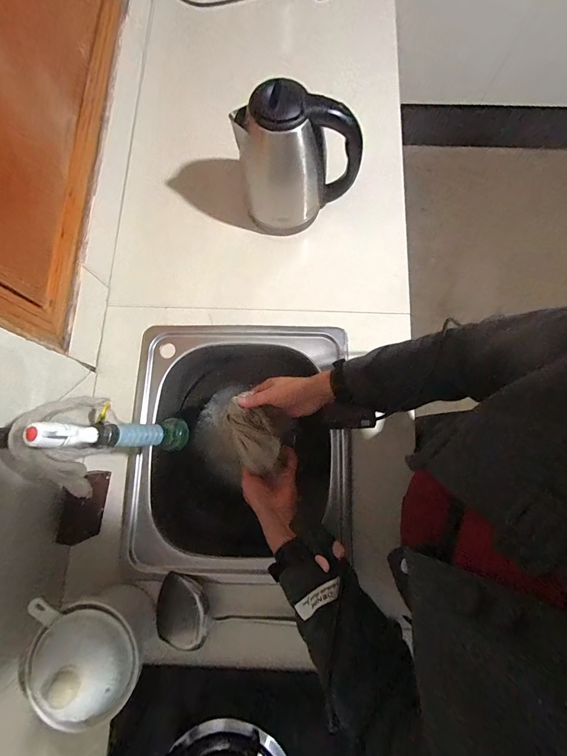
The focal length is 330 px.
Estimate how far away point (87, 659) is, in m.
0.441
